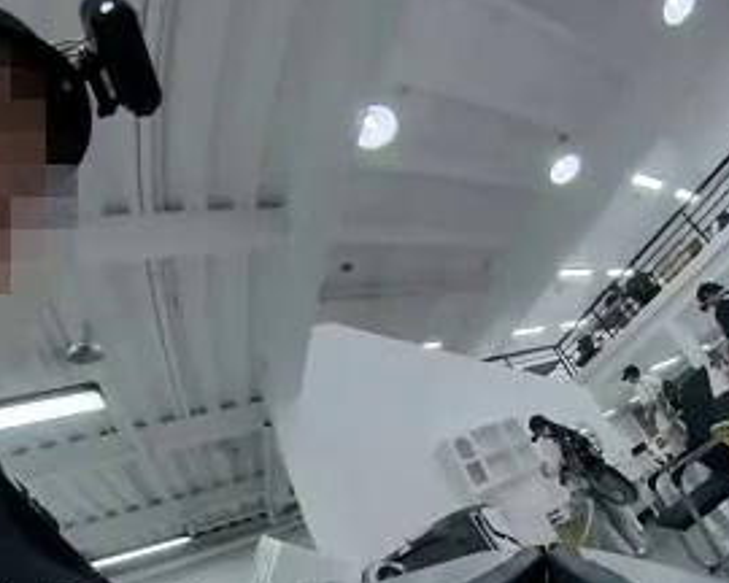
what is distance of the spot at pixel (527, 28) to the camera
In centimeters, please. 437
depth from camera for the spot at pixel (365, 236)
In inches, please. 251
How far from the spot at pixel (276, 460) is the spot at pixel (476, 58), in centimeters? 488
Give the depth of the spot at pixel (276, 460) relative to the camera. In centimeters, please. 378
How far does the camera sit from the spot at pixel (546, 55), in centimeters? 464
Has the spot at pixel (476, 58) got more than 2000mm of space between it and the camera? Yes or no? Yes
